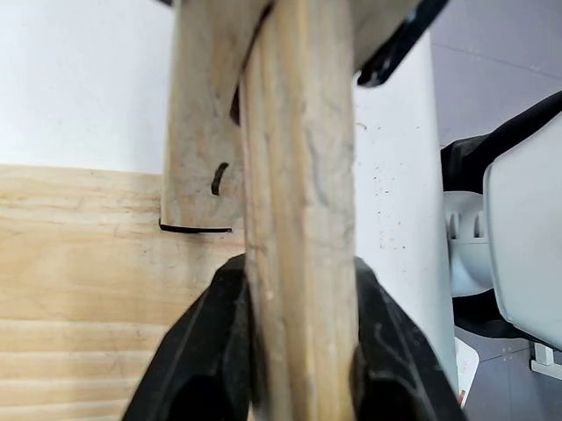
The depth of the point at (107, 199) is 149mm.
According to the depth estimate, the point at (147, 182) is 157mm from the camera.
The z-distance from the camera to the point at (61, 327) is 136mm.
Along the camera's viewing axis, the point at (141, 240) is 153mm out.
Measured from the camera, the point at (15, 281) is 131mm away.
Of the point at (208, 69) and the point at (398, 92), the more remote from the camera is the point at (398, 92).
